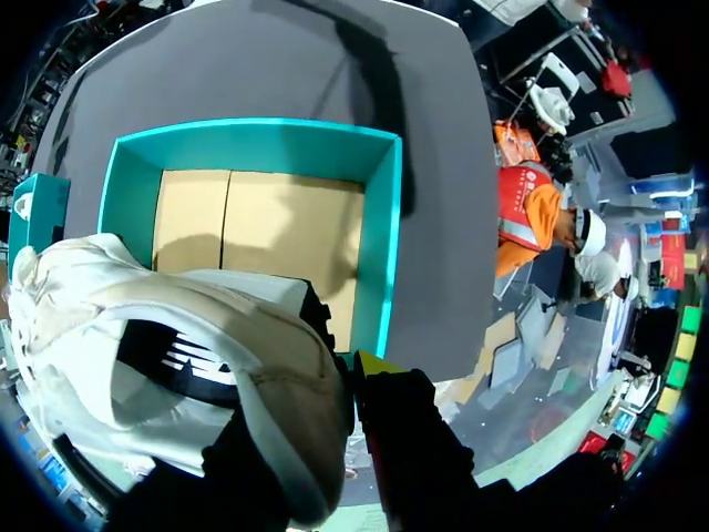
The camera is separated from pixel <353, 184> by 352 millimetres.
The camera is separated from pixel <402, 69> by 354 millimetres.
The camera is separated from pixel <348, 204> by 352 millimetres.
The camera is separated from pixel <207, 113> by 304 millimetres.
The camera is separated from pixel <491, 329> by 1323 millimetres.
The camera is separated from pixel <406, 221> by 373 millimetres.
